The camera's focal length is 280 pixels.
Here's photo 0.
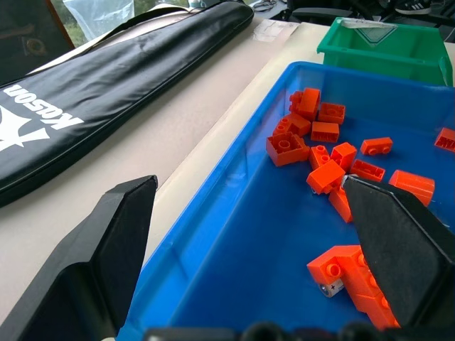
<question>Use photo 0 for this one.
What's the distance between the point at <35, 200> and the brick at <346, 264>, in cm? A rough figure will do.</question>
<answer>Somewhere around 27 cm.</answer>
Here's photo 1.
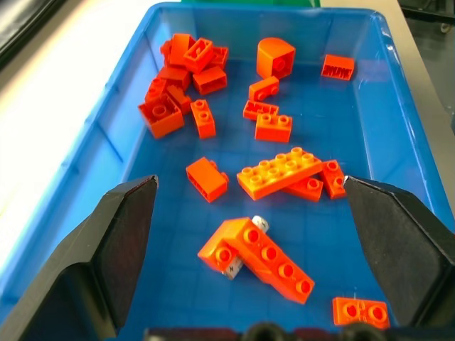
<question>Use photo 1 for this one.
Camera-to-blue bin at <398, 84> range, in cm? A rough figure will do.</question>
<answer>Looks like 20 cm.</answer>
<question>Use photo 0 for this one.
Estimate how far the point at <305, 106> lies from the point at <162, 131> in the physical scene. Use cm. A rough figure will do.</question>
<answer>approx 17 cm</answer>
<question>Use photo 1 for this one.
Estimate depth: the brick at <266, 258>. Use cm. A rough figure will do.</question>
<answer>15 cm, roughly.</answer>
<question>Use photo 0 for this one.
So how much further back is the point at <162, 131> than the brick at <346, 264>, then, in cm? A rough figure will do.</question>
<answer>Something like 14 cm.</answer>
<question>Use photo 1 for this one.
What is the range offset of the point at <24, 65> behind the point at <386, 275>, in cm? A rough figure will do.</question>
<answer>The point at <24, 65> is farther by 23 cm.</answer>
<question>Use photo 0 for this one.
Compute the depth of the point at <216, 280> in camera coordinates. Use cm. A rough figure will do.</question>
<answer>Looks like 21 cm.</answer>
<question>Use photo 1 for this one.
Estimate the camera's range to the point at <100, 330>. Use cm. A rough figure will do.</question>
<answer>6 cm or so.</answer>
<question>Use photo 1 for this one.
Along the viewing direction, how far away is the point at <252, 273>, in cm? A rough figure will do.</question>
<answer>I'd estimate 18 cm.</answer>
